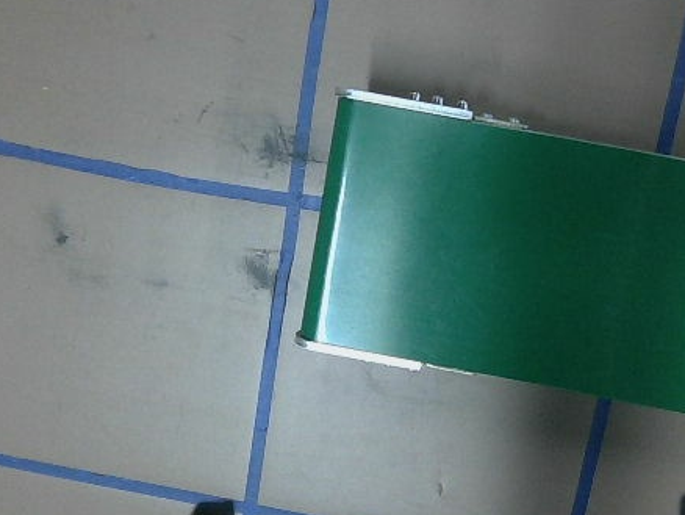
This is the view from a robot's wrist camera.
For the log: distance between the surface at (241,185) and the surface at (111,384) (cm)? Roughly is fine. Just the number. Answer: 18
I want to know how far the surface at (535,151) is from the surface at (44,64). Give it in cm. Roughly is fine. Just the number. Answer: 34
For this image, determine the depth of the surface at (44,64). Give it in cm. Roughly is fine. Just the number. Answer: 52
